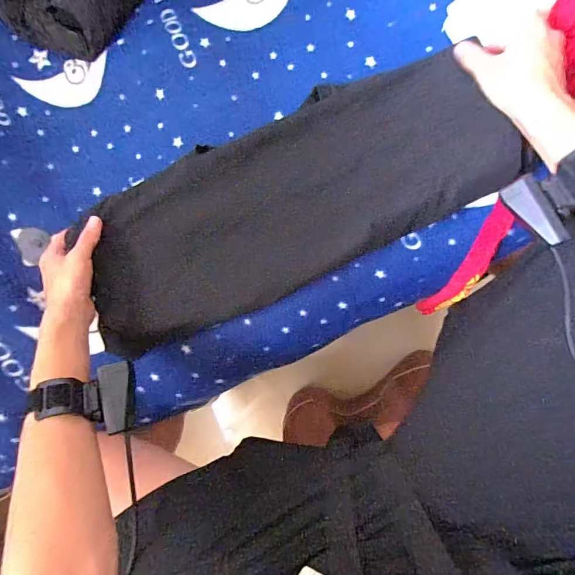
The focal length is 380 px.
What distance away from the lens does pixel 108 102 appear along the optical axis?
54.8 centimetres

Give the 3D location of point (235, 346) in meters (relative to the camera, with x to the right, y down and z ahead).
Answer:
(-0.068, 0.078, 0.507)

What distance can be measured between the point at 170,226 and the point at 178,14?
309 millimetres

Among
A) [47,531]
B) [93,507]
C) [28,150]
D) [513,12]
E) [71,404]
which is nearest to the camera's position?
[47,531]

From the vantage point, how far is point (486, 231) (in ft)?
1.53

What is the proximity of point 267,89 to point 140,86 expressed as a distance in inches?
7.07

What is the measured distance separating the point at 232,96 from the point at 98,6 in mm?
225

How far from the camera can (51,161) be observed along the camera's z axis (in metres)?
0.53

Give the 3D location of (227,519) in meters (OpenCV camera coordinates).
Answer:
(-0.069, 0.267, 0.444)

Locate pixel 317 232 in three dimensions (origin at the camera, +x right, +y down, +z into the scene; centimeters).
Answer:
(3.7, -6.9, 47.6)

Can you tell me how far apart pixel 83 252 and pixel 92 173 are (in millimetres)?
163

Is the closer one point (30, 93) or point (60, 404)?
point (60, 404)

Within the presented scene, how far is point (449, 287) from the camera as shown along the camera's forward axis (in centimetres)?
51.8

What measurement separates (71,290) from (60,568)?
0.837 feet

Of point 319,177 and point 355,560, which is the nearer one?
point 355,560

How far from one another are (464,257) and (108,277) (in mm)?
449

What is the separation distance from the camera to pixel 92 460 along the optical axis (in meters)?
0.35

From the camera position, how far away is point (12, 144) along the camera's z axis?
1.701 ft

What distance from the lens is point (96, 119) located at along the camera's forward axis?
0.55m

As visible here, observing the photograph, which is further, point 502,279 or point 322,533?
point 502,279

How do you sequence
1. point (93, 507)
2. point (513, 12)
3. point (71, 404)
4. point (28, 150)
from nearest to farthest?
point (93, 507)
point (71, 404)
point (513, 12)
point (28, 150)

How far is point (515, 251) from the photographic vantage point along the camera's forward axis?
47.3 centimetres

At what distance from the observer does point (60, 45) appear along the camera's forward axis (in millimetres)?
562
